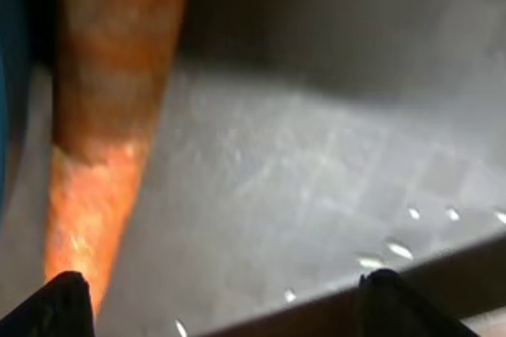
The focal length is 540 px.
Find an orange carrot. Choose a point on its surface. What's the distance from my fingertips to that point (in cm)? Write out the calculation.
Where the fingertips would meet: at (215, 299), depth ≈ 9.5 cm
Orange carrot: at (108, 60), depth ≈ 11.5 cm
Forward = object depth - fingertip depth = 11.5 - 9.5 = 2.0 cm
Right of the fingertips ≈ -2.3 cm
Down from the fingertips ≈ -4.4 cm
Straight-line distance = sqrt(forward^2 + right^2 + down^2) = sqrt(2.0^2 + (-2.3)^2 + (-4.4)^2) = 5.4 cm
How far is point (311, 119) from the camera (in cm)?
13.6
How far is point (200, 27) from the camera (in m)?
0.131
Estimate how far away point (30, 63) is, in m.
0.132
